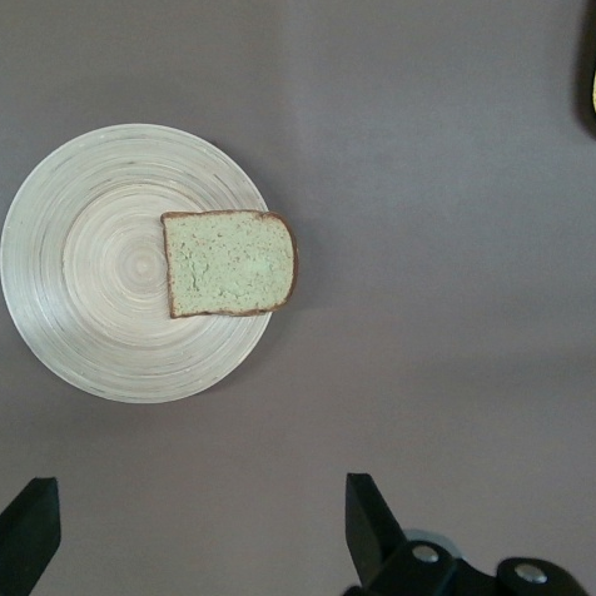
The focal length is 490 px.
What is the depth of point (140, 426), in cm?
58.4
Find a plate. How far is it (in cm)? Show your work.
Location: (83, 244)
Opposite edges: (129, 125), (138, 402)
Apparent span = √((138 − 129)² + (402 − 125)²) = 277 px
Physical span ≈ 30.0 cm
Depth = focal length × physical span / apparent span = 490 × 30.0 / 277 = 53.1 cm
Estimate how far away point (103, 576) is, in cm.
60.5
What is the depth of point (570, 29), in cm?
52.2
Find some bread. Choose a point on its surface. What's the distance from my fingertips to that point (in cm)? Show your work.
Where the fingertips would meet: pixel (205, 484), depth ≈ 16.4 cm
Bread: pixel (233, 258), depth ≈ 50.9 cm
Ahead = object depth − fingertip depth = 50.9 − 16.4 = 34.5 cm
Right of the fingertips ≈ 0.8 cm
Down from the fingertips ≈ -10.7 cm
Straight-line distance = √(ahead² + right² + down²) = √(34.5² + 0.8² + (-10.7)²) = 36.1 cm
